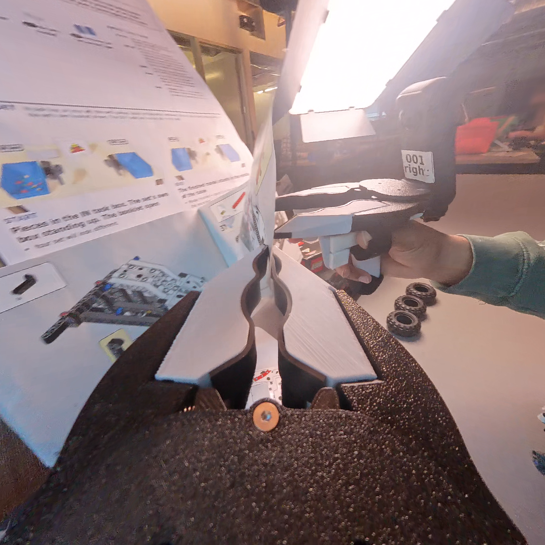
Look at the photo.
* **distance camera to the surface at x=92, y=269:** 0.175 m
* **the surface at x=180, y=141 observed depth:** 0.259 m
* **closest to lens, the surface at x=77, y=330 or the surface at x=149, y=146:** the surface at x=77, y=330
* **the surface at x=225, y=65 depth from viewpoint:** 3.853 m
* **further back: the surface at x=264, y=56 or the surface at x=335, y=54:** the surface at x=264, y=56
